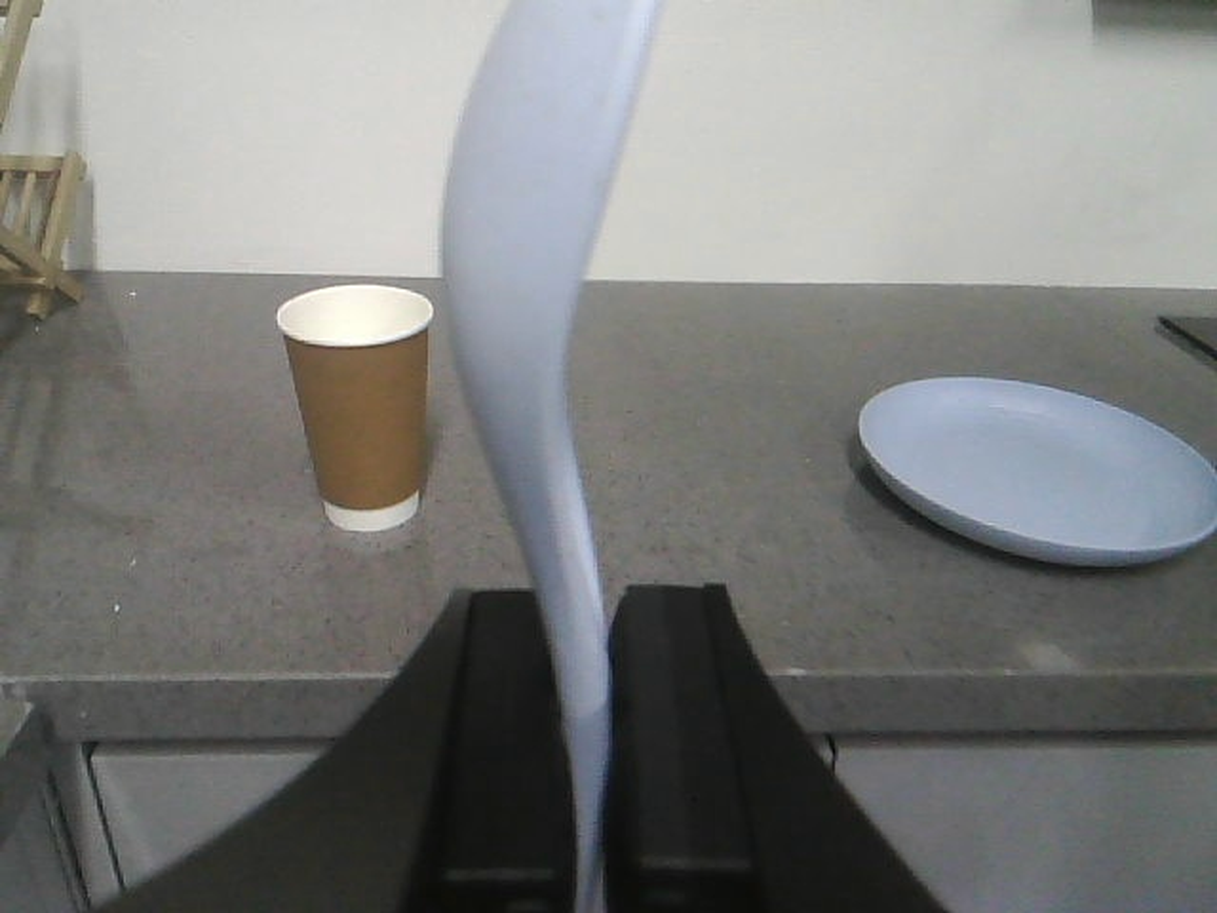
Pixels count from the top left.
Which 3D move takes the cup at (356, 446) to the plate at (1046, 474), stated as camera left/right, up/down and forward/back distances? (in mm) A rough figure will do. Use signs: + is right and up and forward. Answer in JSON.
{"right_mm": 447, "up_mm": -23, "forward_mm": 119}
is a 100 millimetres opening between the fingers too small for the cup? Answer in JSON.
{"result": false}
